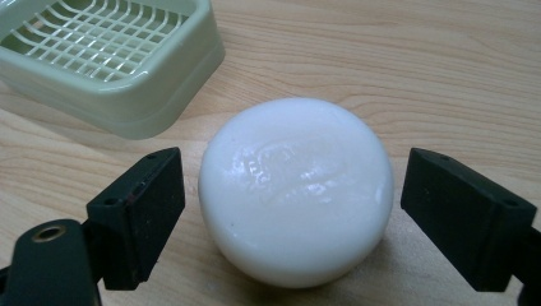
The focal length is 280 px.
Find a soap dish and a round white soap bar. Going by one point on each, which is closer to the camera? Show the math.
Soap dish: pixel (114, 60), depth ≈ 15.2 cm
Round white soap bar: pixel (295, 177), depth ≈ 8.7 cm
Compare the depths: 8.7 < 15.2
Answer: round white soap bar
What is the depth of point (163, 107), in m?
0.136
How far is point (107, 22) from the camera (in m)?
0.173
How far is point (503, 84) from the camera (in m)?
0.149
